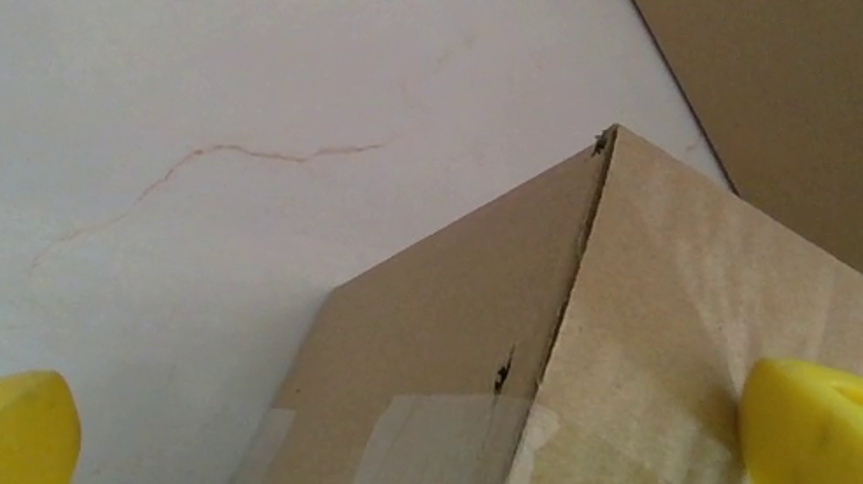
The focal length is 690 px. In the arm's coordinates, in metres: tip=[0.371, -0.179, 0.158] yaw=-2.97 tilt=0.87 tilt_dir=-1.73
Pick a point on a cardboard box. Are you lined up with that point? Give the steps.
Cardboard box: at (509, 397)
Spot straight below the gripper: (243, 410)
Gap right in the picture ≈ 0.016 m
Gap up in the picture ≈ 0.001 m
Picture right, in the arm's axes = (cos(yaw), sin(yaw)) = (cos(-2.97), sin(-2.97)) = (-0.985, -0.171)
Picture up, in the arm's axes = (-sin(yaw), cos(yaw)) = (0.171, -0.985)
Move = gap right × picture right + gap up × picture up = 0.016 × (-0.985, -0.171) + 0.001 × (0.171, -0.985) = (-0.016, -0.004) m
New position = tip + move = (0.371, -0.179) + (-0.016, -0.004) = (0.355, -0.183) m
Distance to move = √((-0.016)² + (-0.004)²) = 0.016 m
Lined up (within 0.02 m)? 0.016 < 0.02, so yes
